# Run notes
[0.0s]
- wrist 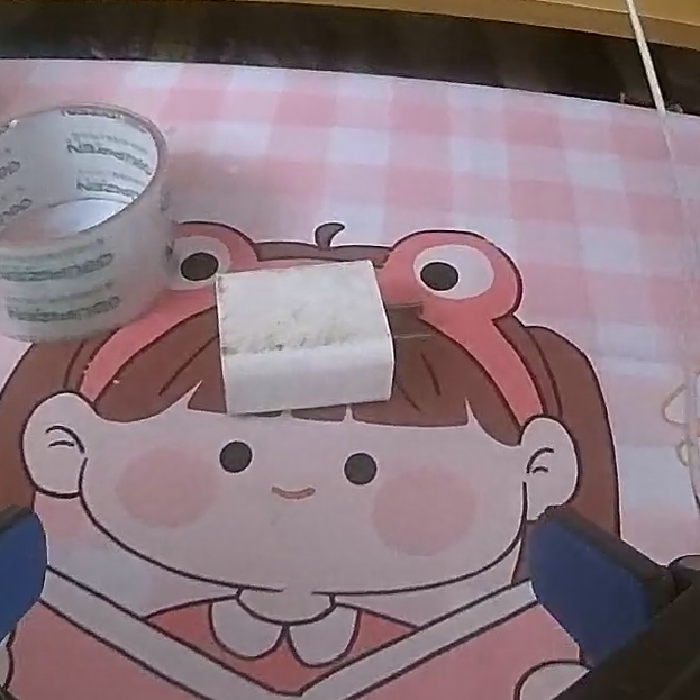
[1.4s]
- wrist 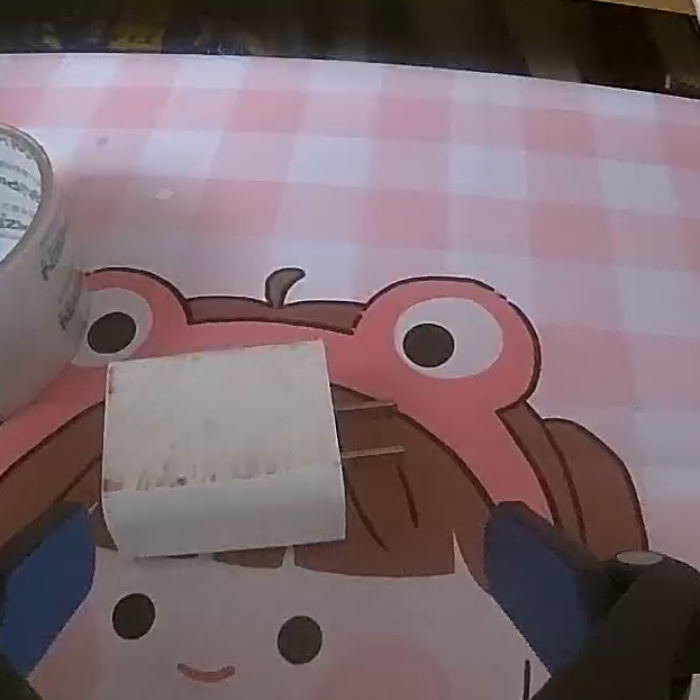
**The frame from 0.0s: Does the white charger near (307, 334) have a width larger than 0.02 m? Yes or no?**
Yes

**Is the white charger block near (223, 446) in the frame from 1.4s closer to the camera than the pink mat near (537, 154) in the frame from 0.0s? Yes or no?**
Yes

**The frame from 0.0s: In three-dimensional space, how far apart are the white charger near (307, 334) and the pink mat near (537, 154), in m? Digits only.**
0.164

